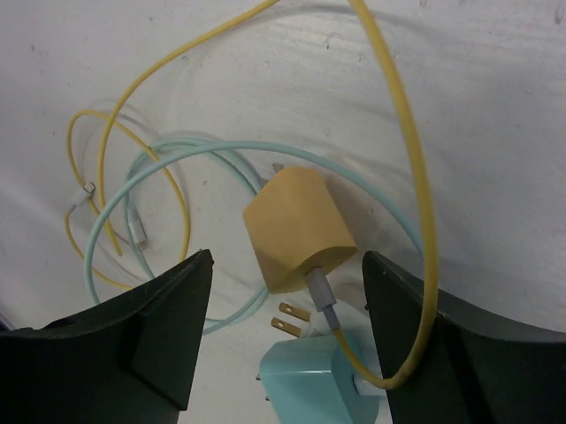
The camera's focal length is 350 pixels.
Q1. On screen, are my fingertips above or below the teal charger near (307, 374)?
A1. above

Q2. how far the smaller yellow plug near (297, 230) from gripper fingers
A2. 0.8 in

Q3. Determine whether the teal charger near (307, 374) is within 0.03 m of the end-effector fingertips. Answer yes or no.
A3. no

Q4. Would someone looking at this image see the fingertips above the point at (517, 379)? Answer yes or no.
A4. yes

